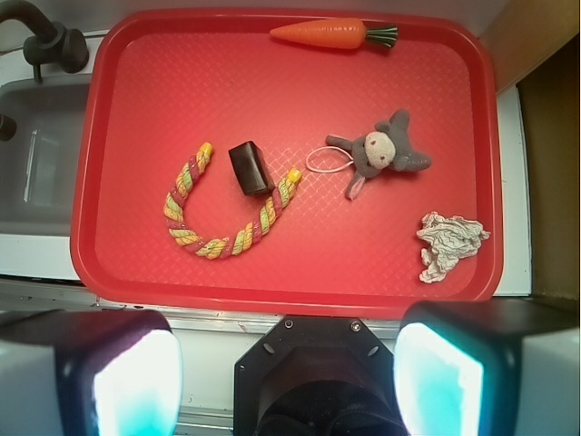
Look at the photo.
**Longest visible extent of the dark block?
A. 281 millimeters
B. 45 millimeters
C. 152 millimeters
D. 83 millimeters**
B

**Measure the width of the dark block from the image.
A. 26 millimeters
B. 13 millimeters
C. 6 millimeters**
A

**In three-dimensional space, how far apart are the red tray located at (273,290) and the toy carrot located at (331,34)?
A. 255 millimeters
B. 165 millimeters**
A

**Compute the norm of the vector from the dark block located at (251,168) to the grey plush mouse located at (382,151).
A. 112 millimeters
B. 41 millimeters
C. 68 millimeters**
A

